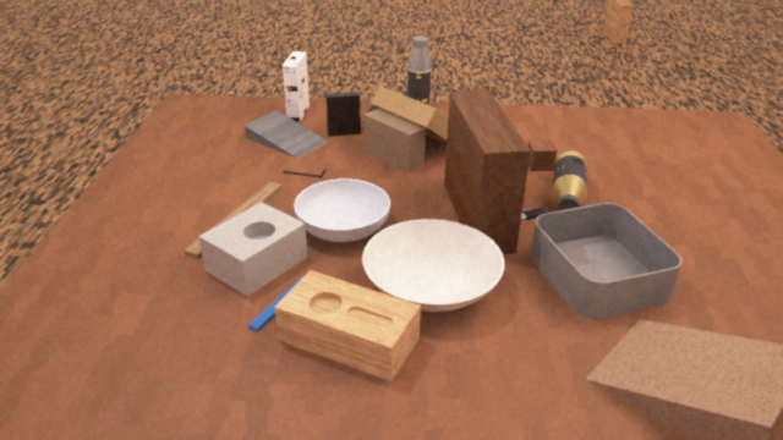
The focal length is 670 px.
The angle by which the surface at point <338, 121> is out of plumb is 0°.
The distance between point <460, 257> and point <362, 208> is 18.8 cm.
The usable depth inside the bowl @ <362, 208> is 4.1 cm.
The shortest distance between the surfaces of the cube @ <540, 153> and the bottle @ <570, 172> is 2.0 cm.
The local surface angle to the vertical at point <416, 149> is 0°.
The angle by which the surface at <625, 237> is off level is 89°.
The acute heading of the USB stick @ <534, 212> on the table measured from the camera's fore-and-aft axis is 67°.
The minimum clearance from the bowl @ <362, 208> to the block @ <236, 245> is 1.7 cm.
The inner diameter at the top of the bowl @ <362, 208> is 13.3 cm.
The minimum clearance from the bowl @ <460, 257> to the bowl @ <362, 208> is 2.5 cm.
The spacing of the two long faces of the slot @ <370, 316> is 1.7 cm.
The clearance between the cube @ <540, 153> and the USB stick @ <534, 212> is 12.6 cm.
